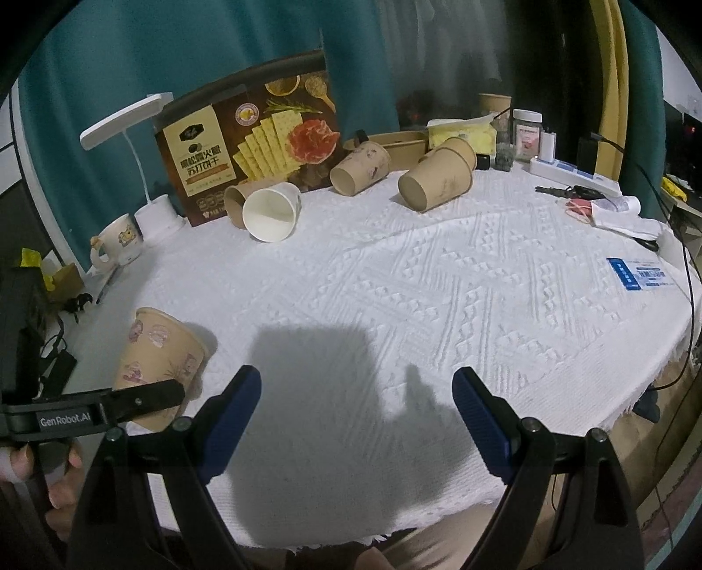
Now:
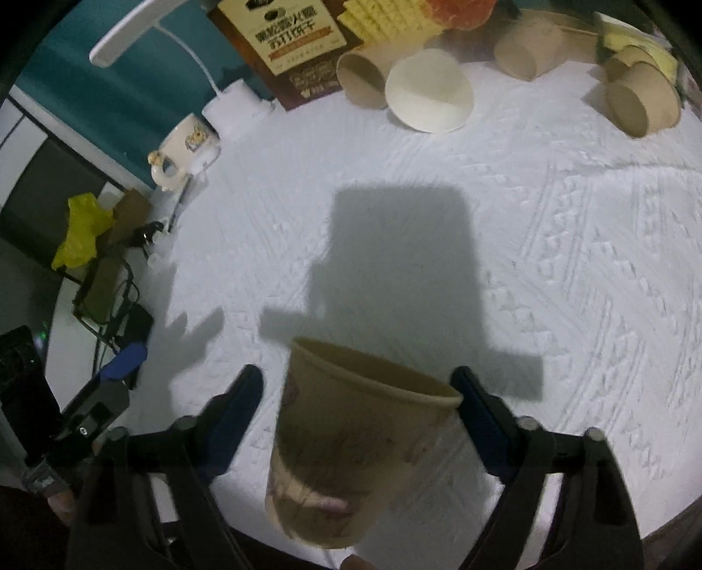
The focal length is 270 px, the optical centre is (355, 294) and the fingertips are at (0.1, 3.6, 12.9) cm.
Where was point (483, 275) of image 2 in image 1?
[274, 313]
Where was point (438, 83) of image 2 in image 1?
[274, 208]
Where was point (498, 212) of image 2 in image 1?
[292, 281]
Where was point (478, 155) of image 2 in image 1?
[292, 252]
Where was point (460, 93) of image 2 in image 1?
[286, 213]
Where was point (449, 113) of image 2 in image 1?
[282, 228]
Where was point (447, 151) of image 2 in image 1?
[275, 252]
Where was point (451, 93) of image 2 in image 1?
[284, 214]
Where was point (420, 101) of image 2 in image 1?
[265, 221]
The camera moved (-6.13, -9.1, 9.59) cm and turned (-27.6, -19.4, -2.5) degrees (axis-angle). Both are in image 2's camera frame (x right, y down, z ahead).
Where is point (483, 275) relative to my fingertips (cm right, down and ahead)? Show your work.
Same point in image 1: (274, 313)
Lens distortion: too large to triangulate
Estimated depth: about 13.8 cm
Right of the camera: about 7.2 cm
Down from the camera: about -1.1 cm
Offset = (right, down, depth) - fingertips = (7.2, -1.1, 13.8) - (0.1, 3.6, 12.9) = (7.1, -4.7, 0.9) cm
If I closed now, would that point be between the fingertips? no
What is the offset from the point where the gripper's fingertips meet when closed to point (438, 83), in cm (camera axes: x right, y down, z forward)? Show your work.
Same point in image 1: (274, 208)
Lens distortion: too large to triangulate
Estimated depth: about 15.4 cm
Right of the camera: about 6.5 cm
Down from the camera: about -16.3 cm
Offset = (right, down, depth) - fingertips = (6.5, -16.3, 15.4) - (0.1, 3.6, 12.9) = (6.4, -19.9, 2.5) cm
If I closed now, would that point be between the fingertips? no
